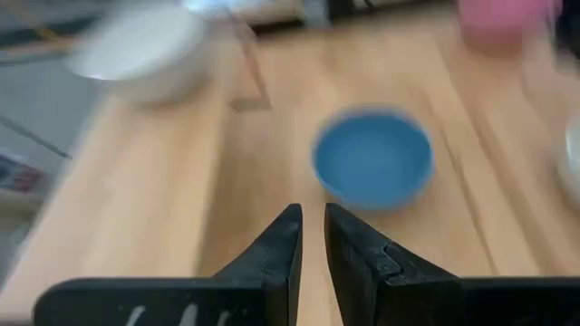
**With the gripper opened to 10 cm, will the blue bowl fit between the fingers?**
No

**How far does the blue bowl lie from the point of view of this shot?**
About 40.8 cm

